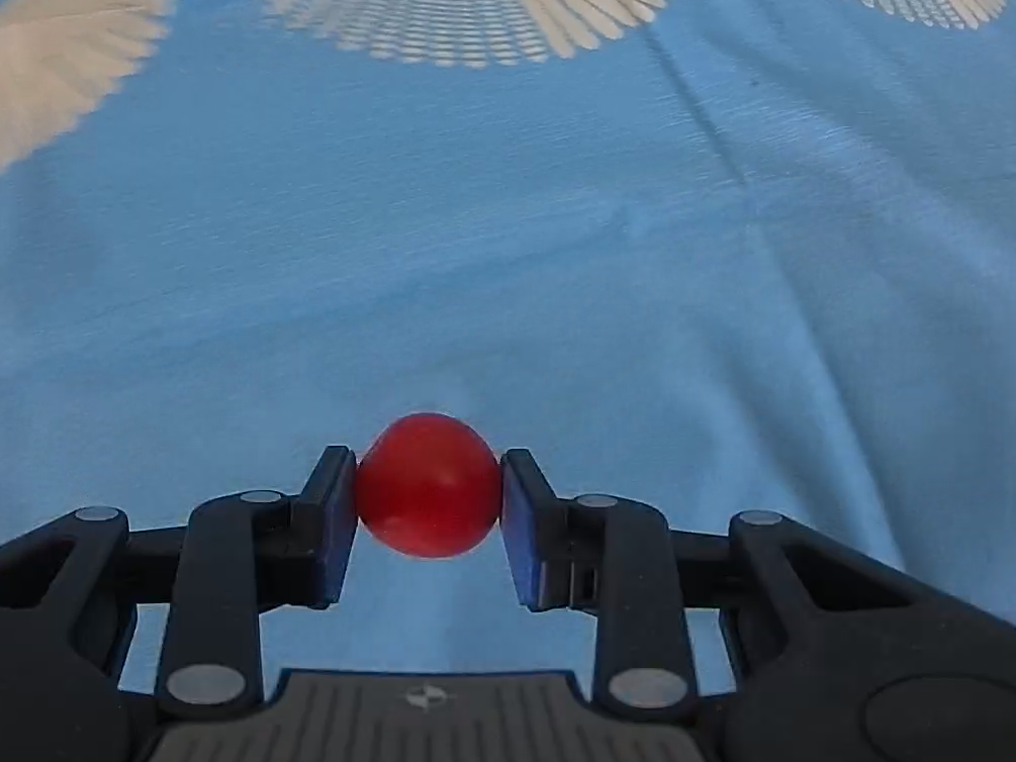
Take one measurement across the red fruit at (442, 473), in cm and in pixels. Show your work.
True size ~ 2.7 cm
Endpoints: (383, 543), (476, 434)
Size in the image = sqrt((476 - 383)**2 + (543 - 434)**2) = 143 px
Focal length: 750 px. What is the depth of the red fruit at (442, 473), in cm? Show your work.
Distance from the camera = focal length * true size / size in the image = 750 * 2.7 / 143 = 14.2 cm
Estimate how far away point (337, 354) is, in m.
0.28
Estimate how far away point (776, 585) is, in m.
0.08
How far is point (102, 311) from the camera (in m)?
0.28
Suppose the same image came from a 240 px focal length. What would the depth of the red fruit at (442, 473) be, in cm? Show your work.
Distance from the camera = focal length * true size / size in the image = 240 * 2.7 / 143 = 4.5 cm
